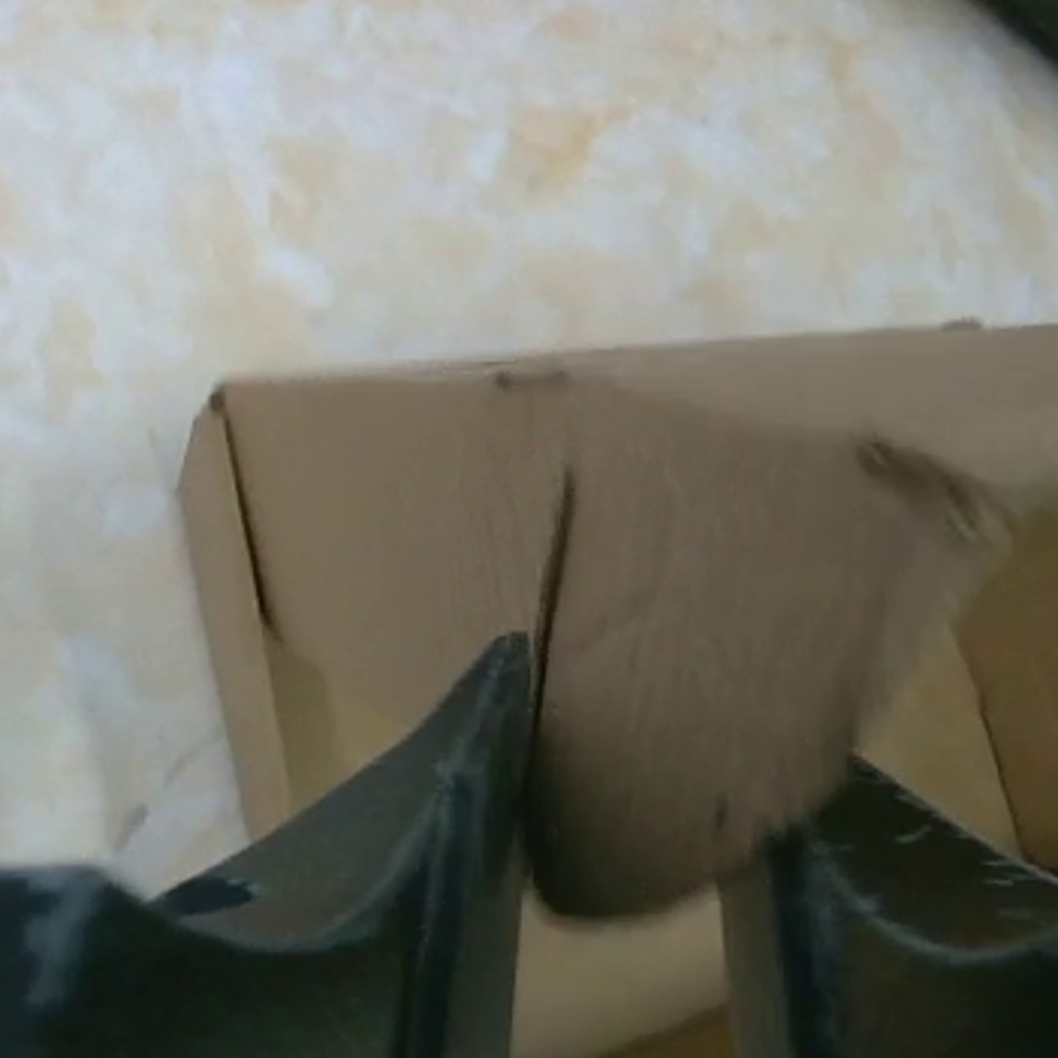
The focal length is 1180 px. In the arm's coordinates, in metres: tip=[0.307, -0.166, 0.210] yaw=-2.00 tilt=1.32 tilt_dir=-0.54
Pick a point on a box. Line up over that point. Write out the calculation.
Box: at (782, 559)
Where the gripper would land: (634, 668)
Gap right in the picture ≈ -0.007 m (measured in the arm's xy plane; from this camera angle, the point appears right of the landing spot)
Gap up in the picture ≈ -0.004 m
Picture right, in the arm's axes = (cos(yaw), sin(yaw)) = (cos(-2.00), sin(-2.00)) = (-0.416, -0.909)
Picture up, in the arm's axes = (-sin(yaw), cos(yaw)) = (0.909, -0.416)
Move = gap right × picture right + gap up × picture up = -0.007 × (-0.416, -0.909) + (-0.004) × (0.909, -0.416) = (-0.001, 0.008) m
Goal = tip + move = (0.307, -0.166) + (-0.001, 0.008) = (0.306, -0.158) m
Length of the move = √((-0.001)² + 0.008²) = 0.008 m
Lined up to begin with (within 0.02 m)? 0.008 < 0.02, so yes
